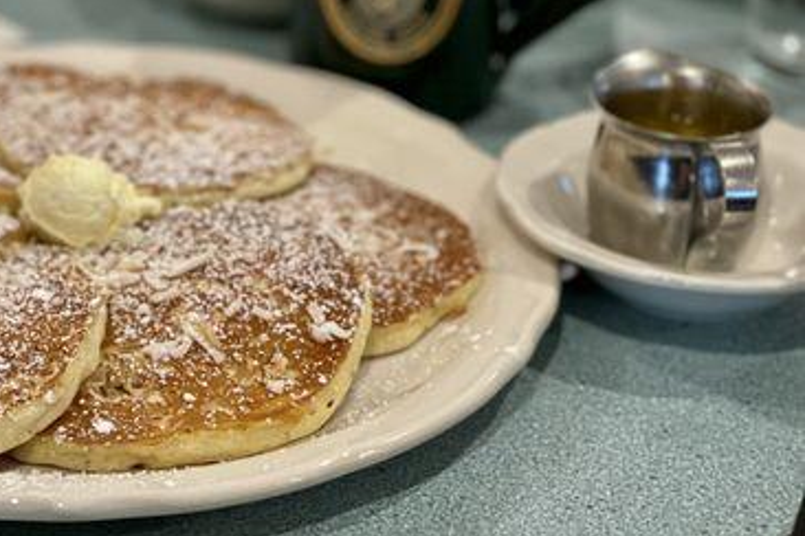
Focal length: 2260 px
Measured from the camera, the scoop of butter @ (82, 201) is 0.72 meters away.
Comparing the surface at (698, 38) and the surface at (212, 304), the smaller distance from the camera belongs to the surface at (212, 304).
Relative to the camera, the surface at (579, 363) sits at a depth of 0.73 meters.
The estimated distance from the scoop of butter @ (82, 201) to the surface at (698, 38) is 0.34 meters.
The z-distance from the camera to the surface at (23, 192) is 0.73 meters.
